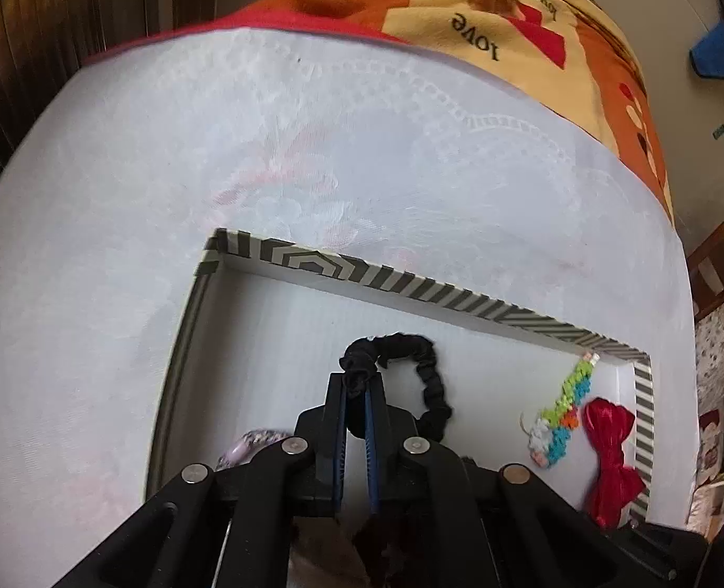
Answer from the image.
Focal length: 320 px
what depth is the surface at <326, 220> at
Measure in millimeters. 165 millimeters
Can you tell if the surface at <357, 334> is closer to the camera than the surface at <595, 357>? True or false? True
Can you tell how far the surface at <589, 301> is from the camera in millimeters? 215 millimeters
Estimate how far the surface at <490, 302> lies from the surface at <98, 313> in the physical scene. Measure in millimeters. 196 millimeters
Checking: how far is the surface at <418, 162> from my camera right now in millimeters? 177 millimeters
Tell me if the surface at <490, 302> is nearer to the camera than 300 millimeters. True or false? True
